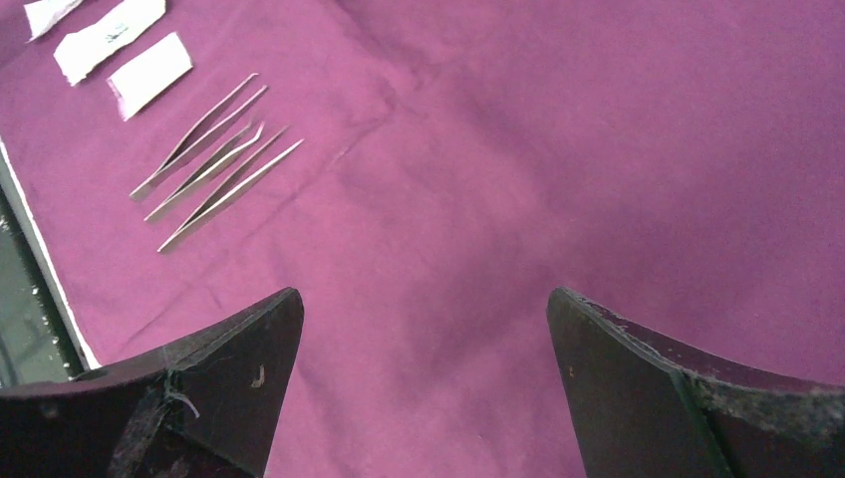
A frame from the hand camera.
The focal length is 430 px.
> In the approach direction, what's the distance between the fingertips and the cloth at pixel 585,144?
0.123 m.
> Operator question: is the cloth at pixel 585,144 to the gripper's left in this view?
No.
